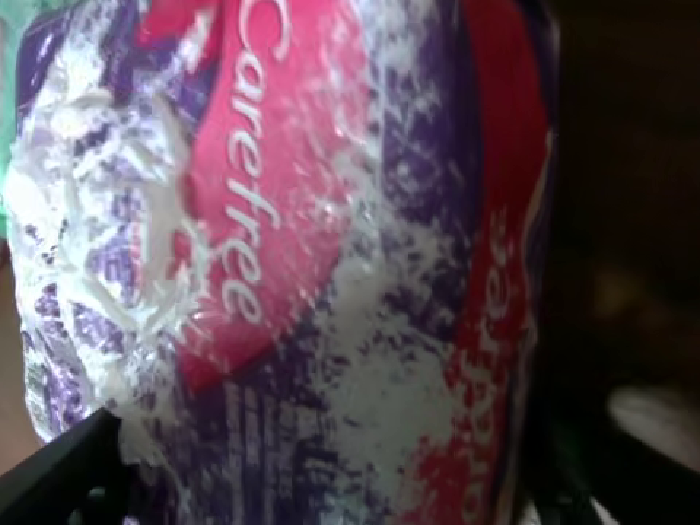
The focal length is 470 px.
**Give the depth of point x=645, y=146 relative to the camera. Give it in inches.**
3.3

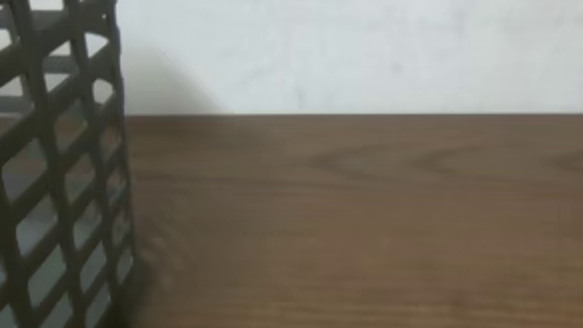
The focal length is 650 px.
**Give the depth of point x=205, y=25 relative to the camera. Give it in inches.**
23.7

